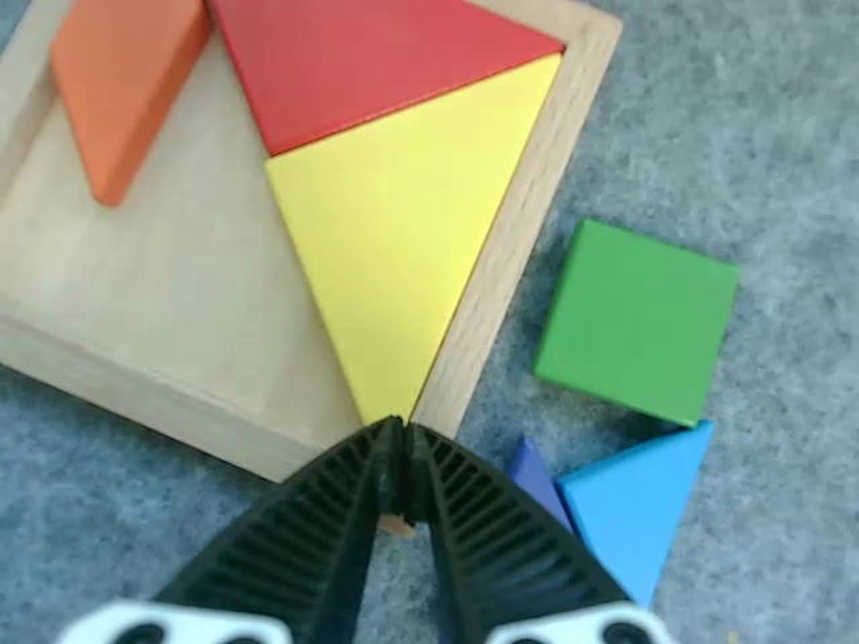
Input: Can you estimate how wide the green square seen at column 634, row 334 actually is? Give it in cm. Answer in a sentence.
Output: The physical width of the green square seen at column 634, row 334 comes out to 3.5 centimeters.
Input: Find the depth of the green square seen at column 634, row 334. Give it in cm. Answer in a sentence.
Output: Measured from the camera, the green square seen at column 634, row 334 is 12.6 centimeters away.
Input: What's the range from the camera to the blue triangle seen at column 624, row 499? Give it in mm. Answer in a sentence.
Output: From the lens, the blue triangle seen at column 624, row 499 is about 124 millimeters away.
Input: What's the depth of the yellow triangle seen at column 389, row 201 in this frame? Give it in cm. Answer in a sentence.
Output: The yellow triangle seen at column 389, row 201 appears at a camera distance of 12.8 centimeters.
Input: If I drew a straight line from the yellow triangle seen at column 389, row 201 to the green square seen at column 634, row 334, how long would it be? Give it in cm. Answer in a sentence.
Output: The distance of the yellow triangle seen at column 389, row 201 from the green square seen at column 634, row 334 is about 5.8 centimeters.
